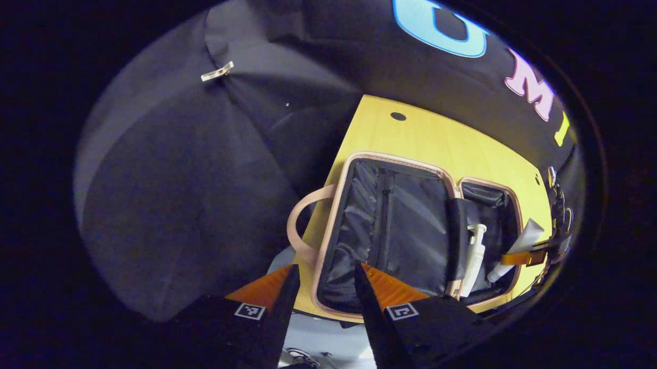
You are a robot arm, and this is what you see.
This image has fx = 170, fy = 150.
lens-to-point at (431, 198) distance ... 10.7 inches
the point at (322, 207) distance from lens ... 12.3 inches
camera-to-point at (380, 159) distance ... 12.5 inches
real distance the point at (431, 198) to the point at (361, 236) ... 6.0 inches
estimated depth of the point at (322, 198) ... 11.6 inches
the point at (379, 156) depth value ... 12.5 inches
